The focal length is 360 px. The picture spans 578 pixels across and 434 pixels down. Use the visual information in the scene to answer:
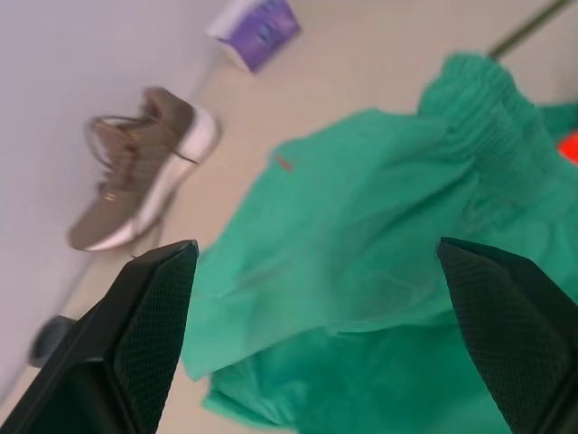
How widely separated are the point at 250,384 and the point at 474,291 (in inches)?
6.98

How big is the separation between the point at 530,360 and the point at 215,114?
0.601 m

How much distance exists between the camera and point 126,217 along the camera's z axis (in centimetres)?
47.5

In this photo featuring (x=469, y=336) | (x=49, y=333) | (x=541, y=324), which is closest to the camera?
(x=541, y=324)

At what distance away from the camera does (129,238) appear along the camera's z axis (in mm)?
484

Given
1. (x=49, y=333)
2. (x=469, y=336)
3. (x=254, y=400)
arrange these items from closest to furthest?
(x=469, y=336) → (x=254, y=400) → (x=49, y=333)

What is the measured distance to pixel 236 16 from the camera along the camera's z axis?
2.040ft

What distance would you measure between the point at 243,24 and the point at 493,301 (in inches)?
24.71

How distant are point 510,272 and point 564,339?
0.053 feet

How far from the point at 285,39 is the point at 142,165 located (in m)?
0.334

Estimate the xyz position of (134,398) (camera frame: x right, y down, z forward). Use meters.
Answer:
(-0.028, 0.032, 0.063)

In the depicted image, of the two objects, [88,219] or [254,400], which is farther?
[88,219]

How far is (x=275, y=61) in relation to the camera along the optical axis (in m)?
0.600

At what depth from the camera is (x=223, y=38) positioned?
0.599 meters

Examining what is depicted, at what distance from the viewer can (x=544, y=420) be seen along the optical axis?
0.211ft

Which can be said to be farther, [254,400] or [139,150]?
[139,150]

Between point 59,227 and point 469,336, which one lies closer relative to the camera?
point 469,336

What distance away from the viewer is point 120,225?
47.3cm

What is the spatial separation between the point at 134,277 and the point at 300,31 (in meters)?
0.639

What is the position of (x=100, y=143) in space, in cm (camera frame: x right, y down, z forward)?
(-24.8, -9.8, 46.1)

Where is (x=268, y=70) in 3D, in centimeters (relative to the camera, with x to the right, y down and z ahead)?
(-3.7, -24.8, 59.6)

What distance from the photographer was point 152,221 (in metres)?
0.496

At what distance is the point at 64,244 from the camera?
1.682 feet
